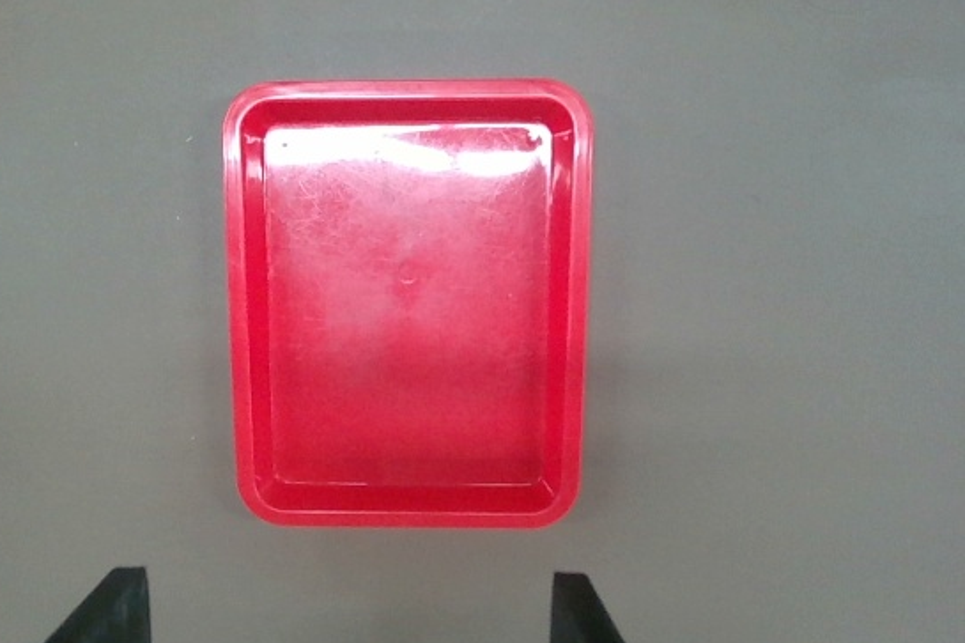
Query: Which direction, left or right, aligns the end effector with the red tray at pixel x=408, y=220? Answer in a sentence.
Result: I'm going with right.
Query: how far is the red tray at pixel x=408, y=220 in front of gripper along the direction its pointing
Answer in a sentence.
Result: The red tray at pixel x=408, y=220 is 37.3 cm ahead.
Query: In the tool frame, what's the up-or-down component of the offset to the red tray at pixel x=408, y=220 from the tool axis? Tell me briefly.
Result: A correction of 10.8 cm up.
